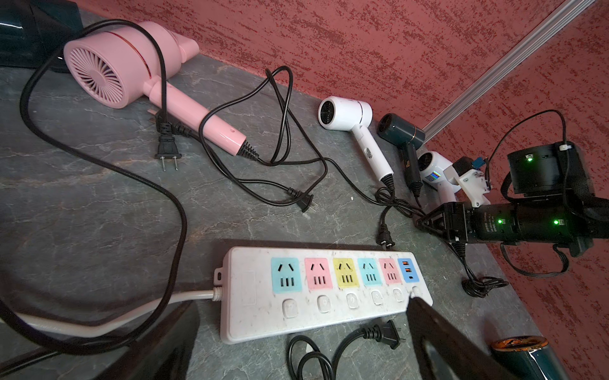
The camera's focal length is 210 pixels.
Prompt: Which way does the white blow dryer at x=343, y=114 need to move relative to the camera to reach the power strip, farther or closer?
Response: closer

Prompt: Judging by the image, which way, down or up, should the power strip go to reach the white blow dryer?
Response: up

Prompt: Against the black plug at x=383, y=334, is the white blow dryer nearer to or farther from the camera? Reply closer or farther.
Response: farther

Prompt: Taking the power strip as the fixed target, in which direction, right or left, must the black plug travel within the frame?
Response: left

Prompt: Hey, if I want the gripper to line up with the black plug, should it head down or up in the picture?
Response: down

Prompt: Moving the gripper left: does that take it away from the white blow dryer? Answer yes or no.
Response: yes

